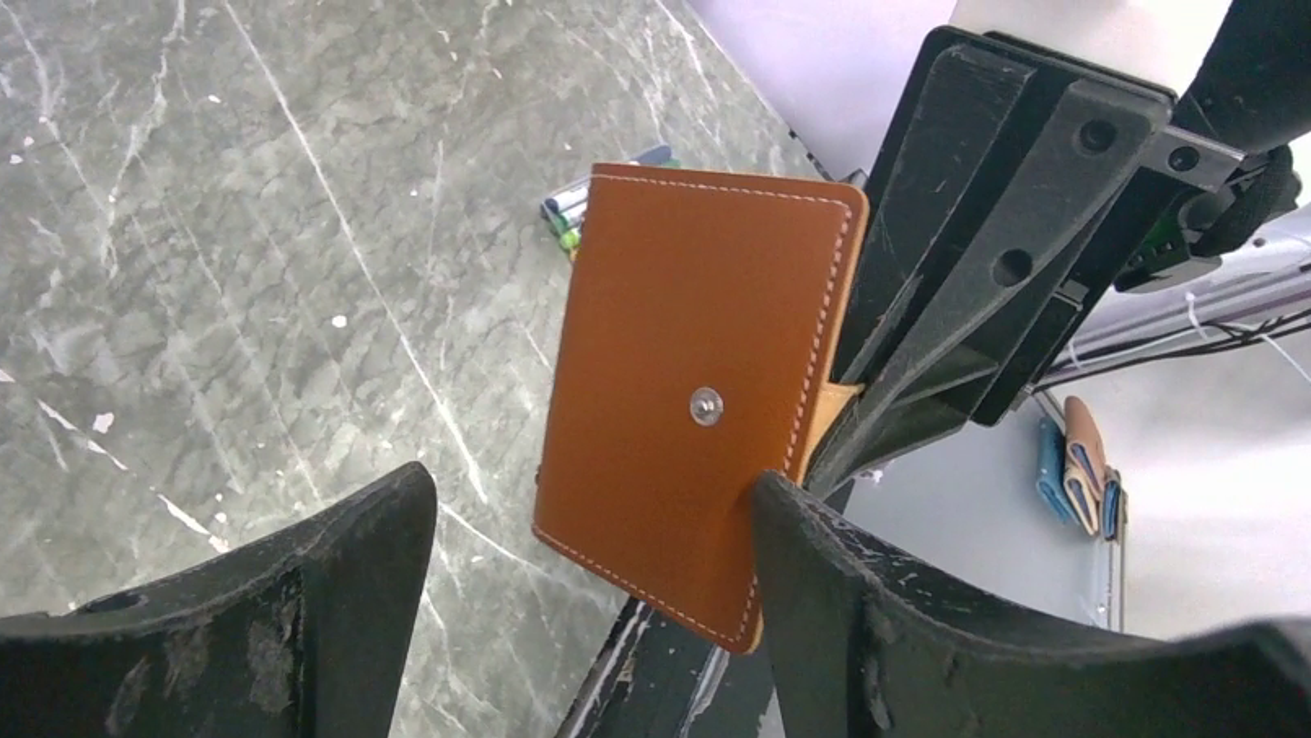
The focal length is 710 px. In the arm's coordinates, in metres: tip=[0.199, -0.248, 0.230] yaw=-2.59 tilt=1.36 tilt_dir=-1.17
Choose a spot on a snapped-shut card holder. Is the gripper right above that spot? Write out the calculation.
Snapped-shut card holder: at (694, 406)
Going straight down, the gripper lands at: (321, 599)
Error right in the picture ≈ 0.023 m
Error up in the picture ≈ 0.021 m
Picture right, in the arm's axes = (cos(yaw), sin(yaw)) = (cos(-2.59), sin(-2.59)) = (-0.852, -0.524)
Picture up, in the arm's axes = (-sin(yaw), cos(yaw)) = (0.524, -0.852)
Move = error right · picture right + error up · picture up = 0.023 · (-0.852, -0.524) + 0.021 · (0.524, -0.852) = (-0.009, -0.030) m
Goal = tip + move = (0.199, -0.248) + (-0.009, -0.030) = (0.190, -0.278) m
Distance to move = √((-0.009)² + (-0.030)²) = 0.031 m
Lined up (within 0.02 m)? 0.031 ≥ 0.02, so no
